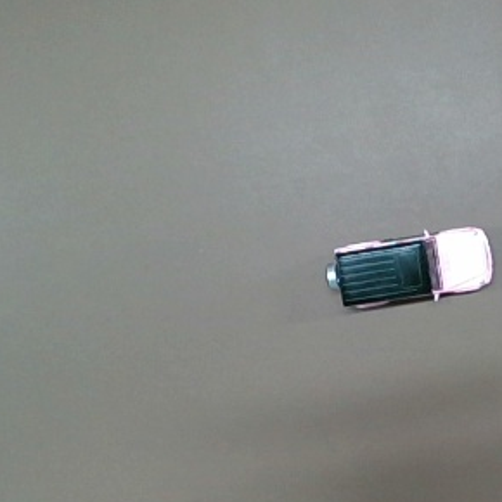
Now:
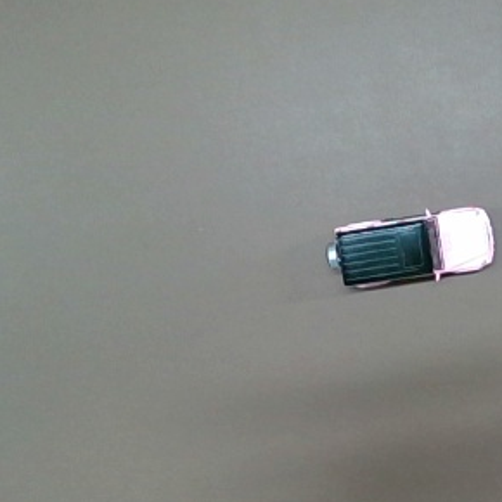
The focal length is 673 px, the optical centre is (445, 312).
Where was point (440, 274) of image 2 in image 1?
[439, 294]
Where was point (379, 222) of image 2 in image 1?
[378, 243]
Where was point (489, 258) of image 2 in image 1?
[487, 278]
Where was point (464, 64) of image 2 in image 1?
[462, 87]
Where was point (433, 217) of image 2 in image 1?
[431, 237]
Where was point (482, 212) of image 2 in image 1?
[480, 232]
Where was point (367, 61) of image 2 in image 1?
[366, 84]
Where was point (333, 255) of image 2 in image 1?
[332, 276]
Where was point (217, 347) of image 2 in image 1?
[217, 367]
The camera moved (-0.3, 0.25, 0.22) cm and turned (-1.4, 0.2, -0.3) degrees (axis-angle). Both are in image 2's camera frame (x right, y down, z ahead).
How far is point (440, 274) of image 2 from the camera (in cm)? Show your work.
Match in image 1: (439, 294)
Lens distortion: small
Corrected for the turn = (439, 294) rotated by (1.4, -0.2, 0.3) degrees = (437, 277)
Shift in x = 437 − 440 = -3 px, too small to triangulate
Estimated depth ≈ 54.9 cm
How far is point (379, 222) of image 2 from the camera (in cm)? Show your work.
Match in image 1: (378, 243)
Lens distortion: small
Corrected for the turn = (378, 243) rotated by (1.4, -0.2, 0.3) degrees = (376, 226)
Shift in y = 226 − 222 = 4 px, too small to triangulate
Estimated depth ≈ 54.1 cm
